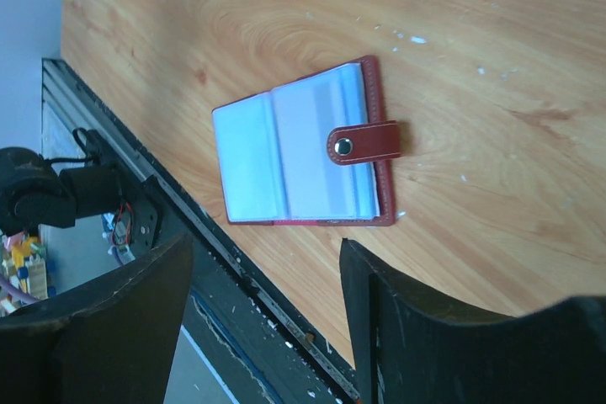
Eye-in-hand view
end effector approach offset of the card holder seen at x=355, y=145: 7.0 centimetres
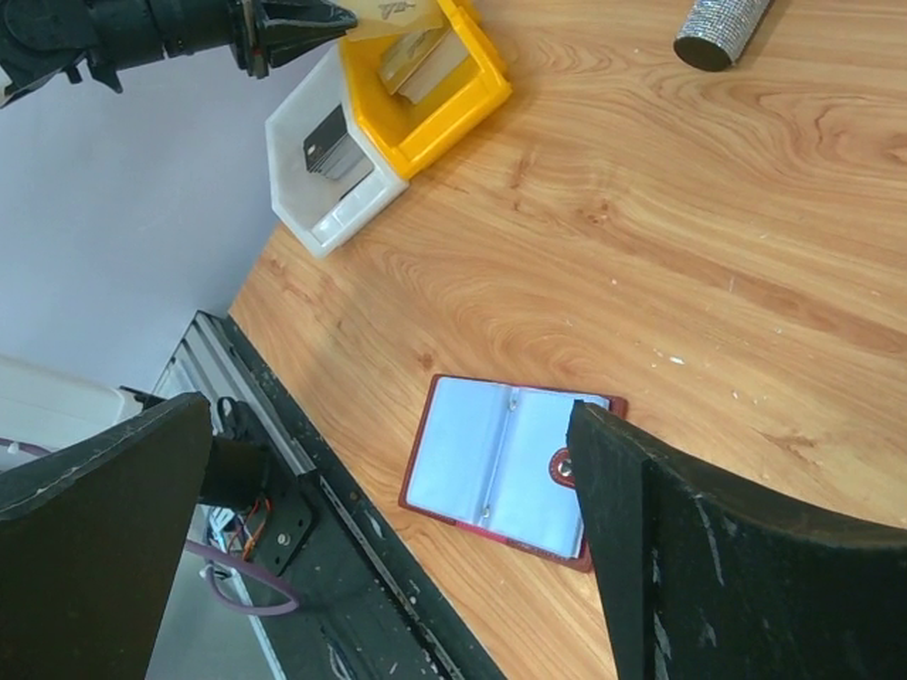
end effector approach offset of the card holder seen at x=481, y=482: 10.4 centimetres
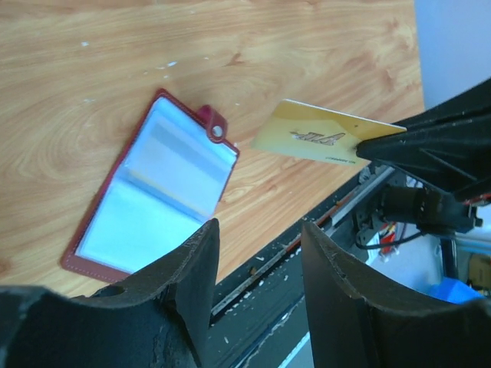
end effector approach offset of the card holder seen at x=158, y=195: 8.6 centimetres
